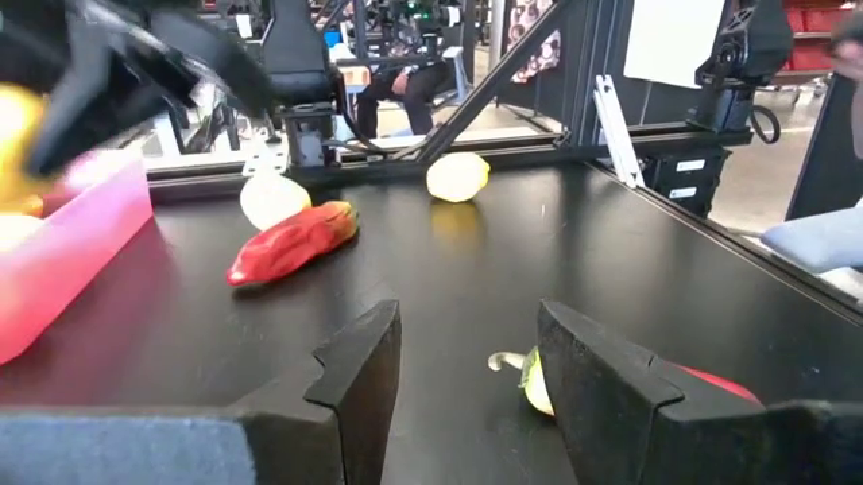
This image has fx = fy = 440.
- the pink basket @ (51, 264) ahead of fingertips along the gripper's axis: 0.185 m
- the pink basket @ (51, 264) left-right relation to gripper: left
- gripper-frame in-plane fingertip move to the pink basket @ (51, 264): left: 0.281 m, down: 0.061 m
